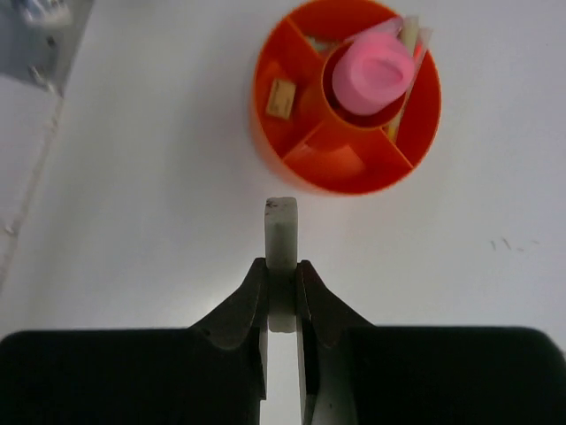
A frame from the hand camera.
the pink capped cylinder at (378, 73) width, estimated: 0.041 meters
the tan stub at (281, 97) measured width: 0.020 meters
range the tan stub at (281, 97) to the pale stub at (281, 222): 0.203 meters
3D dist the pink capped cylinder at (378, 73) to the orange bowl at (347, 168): 0.138 meters
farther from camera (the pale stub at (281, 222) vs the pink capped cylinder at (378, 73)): the pink capped cylinder
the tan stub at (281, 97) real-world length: 0.033 meters
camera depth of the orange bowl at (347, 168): 0.326 meters
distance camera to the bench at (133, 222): 0.317 meters
